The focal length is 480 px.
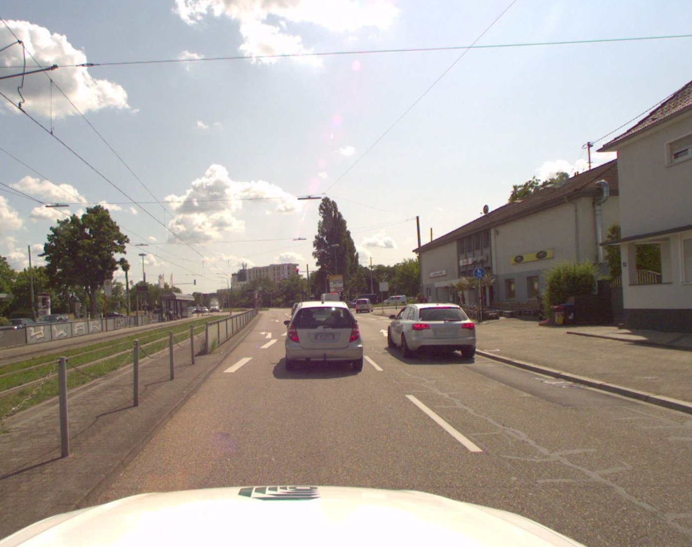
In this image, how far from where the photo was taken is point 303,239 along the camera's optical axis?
6055 cm

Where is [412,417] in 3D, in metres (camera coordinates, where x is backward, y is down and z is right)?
(-6.42, 1.85, 0.80)

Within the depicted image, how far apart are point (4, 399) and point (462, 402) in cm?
816

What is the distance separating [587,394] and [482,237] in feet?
111

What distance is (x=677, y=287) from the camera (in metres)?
17.1

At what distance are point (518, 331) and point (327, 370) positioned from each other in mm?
12342

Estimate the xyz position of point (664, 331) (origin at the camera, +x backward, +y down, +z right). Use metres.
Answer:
(-16.78, 1.86, 9.64)

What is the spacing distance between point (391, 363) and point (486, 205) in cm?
3843

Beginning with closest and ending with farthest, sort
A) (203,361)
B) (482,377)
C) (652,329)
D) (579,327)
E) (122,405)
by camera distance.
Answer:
(122,405)
(482,377)
(203,361)
(652,329)
(579,327)

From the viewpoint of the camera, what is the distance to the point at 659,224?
58.4ft

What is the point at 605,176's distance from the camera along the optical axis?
30761mm

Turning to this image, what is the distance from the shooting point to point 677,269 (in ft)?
56.0

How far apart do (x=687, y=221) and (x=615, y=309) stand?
6.95 metres

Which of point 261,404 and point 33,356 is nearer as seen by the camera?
point 261,404

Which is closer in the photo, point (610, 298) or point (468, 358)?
point (468, 358)

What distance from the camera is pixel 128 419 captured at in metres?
5.61

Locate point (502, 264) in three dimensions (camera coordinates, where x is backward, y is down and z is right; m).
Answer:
(-38.30, -0.55, 11.08)

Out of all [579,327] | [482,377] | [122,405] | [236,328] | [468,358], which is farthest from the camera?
[236,328]

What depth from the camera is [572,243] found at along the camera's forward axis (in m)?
30.2

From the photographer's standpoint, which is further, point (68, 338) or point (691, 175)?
point (68, 338)

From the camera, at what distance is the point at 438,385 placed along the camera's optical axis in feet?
29.6

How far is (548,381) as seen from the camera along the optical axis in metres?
9.48

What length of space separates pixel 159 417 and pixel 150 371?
14.9ft
